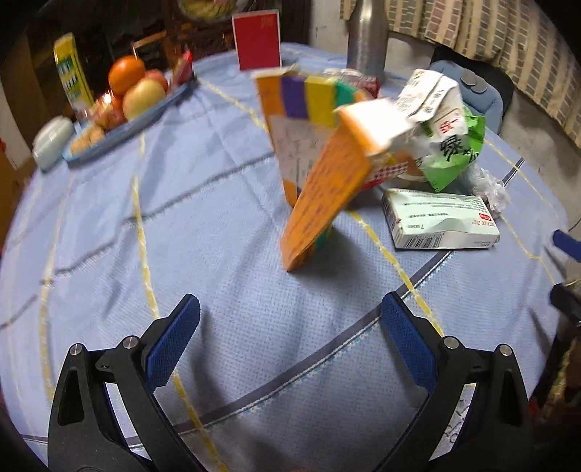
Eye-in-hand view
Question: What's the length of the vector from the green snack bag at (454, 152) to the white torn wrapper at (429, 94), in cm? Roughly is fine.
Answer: 5 centimeters

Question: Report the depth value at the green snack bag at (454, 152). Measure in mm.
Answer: Roughly 124 millimeters.

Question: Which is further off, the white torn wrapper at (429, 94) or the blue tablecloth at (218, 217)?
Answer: The blue tablecloth, by depth.

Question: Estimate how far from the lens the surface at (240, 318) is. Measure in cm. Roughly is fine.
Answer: About 12 centimeters from the camera.

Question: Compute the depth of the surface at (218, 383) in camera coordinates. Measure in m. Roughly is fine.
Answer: Depth: 0.10 meters.

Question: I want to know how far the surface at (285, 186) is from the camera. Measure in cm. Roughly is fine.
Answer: I'd say 15 centimeters.

